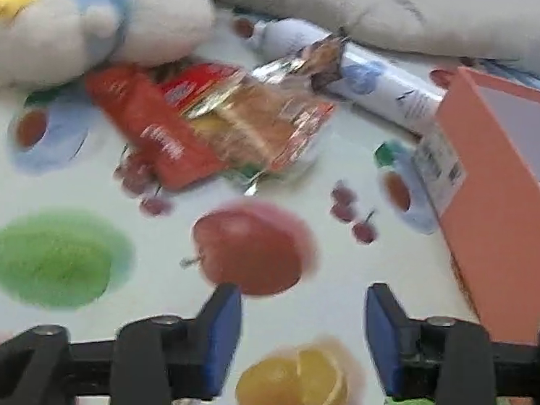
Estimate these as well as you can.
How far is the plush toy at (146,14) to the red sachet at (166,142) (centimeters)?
About 12.3 centimetres.
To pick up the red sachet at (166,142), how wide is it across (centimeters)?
About 4.8 centimetres.
